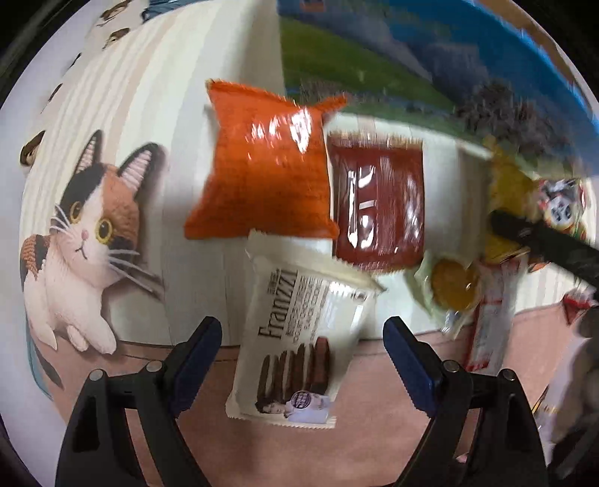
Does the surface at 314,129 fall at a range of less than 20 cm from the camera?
yes
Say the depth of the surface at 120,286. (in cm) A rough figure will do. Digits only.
11
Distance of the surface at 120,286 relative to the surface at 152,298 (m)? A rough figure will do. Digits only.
0.03
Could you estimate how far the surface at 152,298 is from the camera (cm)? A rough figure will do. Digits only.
11
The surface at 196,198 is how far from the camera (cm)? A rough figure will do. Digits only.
11
